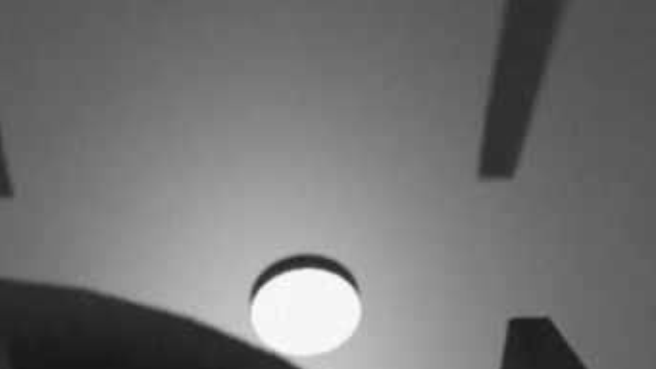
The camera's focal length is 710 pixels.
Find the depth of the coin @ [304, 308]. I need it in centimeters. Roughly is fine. The depth is 13 centimeters.
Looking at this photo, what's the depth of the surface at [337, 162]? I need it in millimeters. Depth: 115 millimeters.
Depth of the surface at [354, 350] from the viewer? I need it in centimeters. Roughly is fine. Maybe 14 centimeters.
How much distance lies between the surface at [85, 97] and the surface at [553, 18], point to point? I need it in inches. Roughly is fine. Around 3 inches, point to point.
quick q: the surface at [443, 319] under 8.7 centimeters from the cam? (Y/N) N
